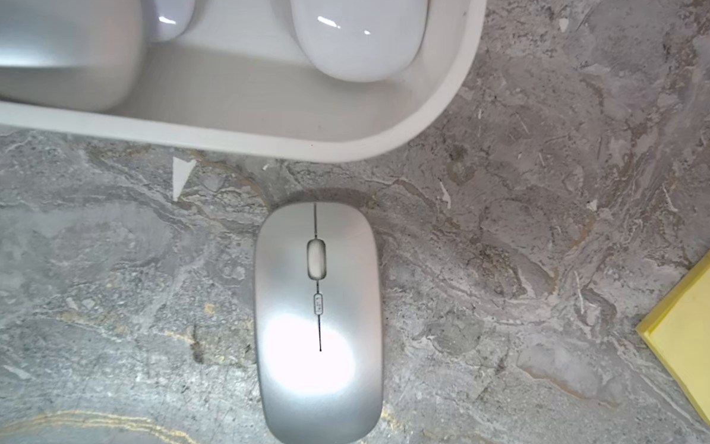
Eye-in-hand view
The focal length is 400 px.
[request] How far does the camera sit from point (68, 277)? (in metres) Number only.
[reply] 0.194
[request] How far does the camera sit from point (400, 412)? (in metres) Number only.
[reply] 0.202
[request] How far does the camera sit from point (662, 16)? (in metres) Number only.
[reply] 0.199
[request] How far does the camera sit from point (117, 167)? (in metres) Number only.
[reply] 0.193
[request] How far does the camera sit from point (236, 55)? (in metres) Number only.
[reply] 0.190
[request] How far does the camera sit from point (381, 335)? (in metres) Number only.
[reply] 0.180
